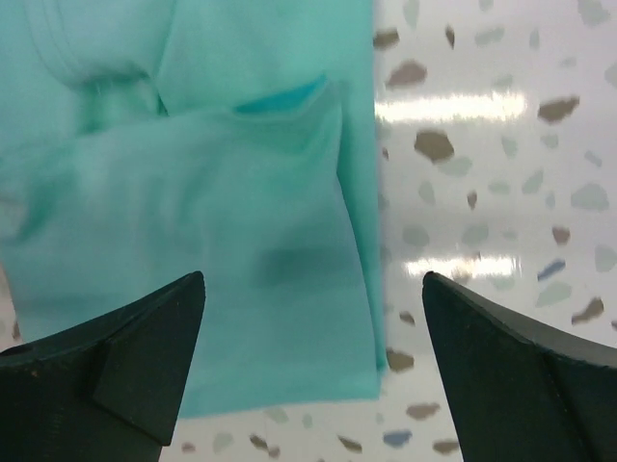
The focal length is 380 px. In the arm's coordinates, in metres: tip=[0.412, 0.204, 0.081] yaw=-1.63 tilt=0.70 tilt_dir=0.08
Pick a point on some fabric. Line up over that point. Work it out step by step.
Fabric: at (228, 194)
Spot straight below the gripper: (325, 251)
Gap right in the image ≈ -0.054 m
Gap up in the image ≈ 0.030 m
Image right, in the arm's axes = (cos(yaw), sin(yaw)) = (cos(-1.63), sin(-1.63)) = (-0.059, -0.998)
Image up, in the arm's axes = (-sin(yaw), cos(yaw)) = (0.998, -0.059)
Move = gap right × image right + gap up × image up = -0.054 × (-0.059, -0.998) + 0.030 × (0.998, -0.059) = (0.033, 0.052) m
Goal = tip + move = (0.412, 0.204) + (0.033, 0.052) = (0.445, 0.256) m
Length of the move = √(0.033² + 0.052²) = 0.062 m
Lined up already (within 0.02 m)? 0.062 ≥ 0.02, so no
